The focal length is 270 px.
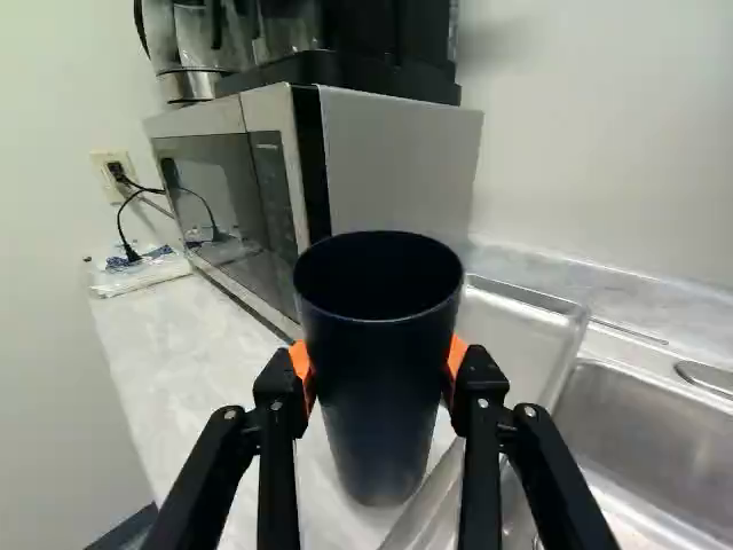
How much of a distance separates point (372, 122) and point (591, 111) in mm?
371

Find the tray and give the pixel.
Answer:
(518,332)

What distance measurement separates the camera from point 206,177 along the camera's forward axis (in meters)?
0.40

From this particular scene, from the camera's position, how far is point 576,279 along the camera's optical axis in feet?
1.59

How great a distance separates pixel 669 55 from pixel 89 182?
106.9 cm

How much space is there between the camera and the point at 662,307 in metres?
0.41

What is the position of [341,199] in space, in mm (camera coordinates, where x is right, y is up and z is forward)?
(-36, 90, 287)

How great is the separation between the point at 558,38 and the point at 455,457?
1.982ft

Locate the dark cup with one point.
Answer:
(383, 414)

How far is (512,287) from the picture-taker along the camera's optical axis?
1.770 ft

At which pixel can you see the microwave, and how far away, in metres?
[228,188], 0.364 metres

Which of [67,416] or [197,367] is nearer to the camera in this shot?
[197,367]

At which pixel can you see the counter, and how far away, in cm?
(207,366), 37.3 cm

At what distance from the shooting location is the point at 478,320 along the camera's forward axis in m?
0.49

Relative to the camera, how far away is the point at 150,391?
1.093ft

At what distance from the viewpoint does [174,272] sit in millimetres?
618

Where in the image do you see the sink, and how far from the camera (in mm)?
(648,430), 337 mm

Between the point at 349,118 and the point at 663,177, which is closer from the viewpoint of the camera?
the point at 349,118

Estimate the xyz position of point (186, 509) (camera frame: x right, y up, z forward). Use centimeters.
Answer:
(-6.0, -7.0, 8.4)

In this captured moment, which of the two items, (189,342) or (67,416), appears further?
(67,416)

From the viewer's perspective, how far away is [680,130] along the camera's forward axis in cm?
35.5

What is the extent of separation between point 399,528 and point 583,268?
1.584 ft
